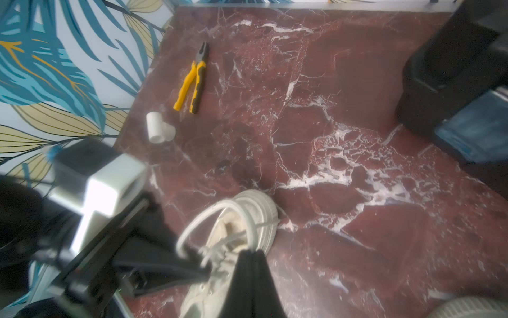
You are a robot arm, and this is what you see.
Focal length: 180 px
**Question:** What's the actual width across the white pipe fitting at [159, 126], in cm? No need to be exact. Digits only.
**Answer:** 5

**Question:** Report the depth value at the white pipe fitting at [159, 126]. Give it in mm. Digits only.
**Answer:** 407

